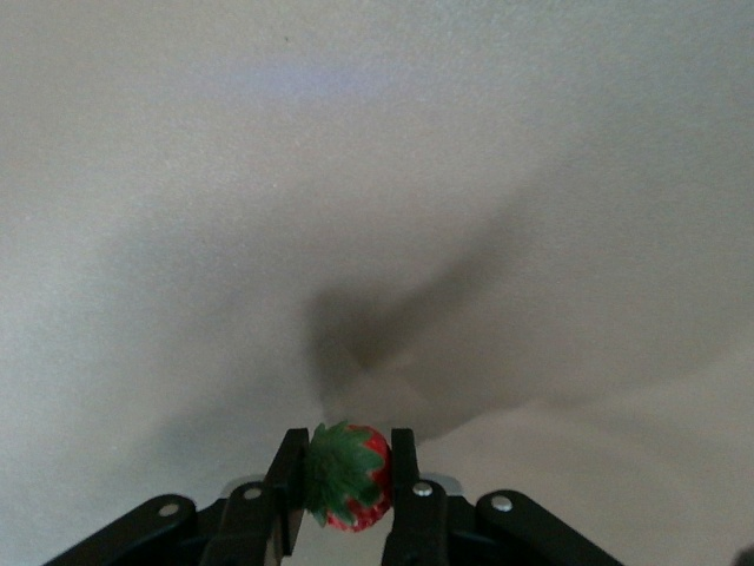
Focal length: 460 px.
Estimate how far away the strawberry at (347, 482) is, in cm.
13.3
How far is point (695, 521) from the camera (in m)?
0.177
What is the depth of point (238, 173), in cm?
13.9
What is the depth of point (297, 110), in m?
0.132
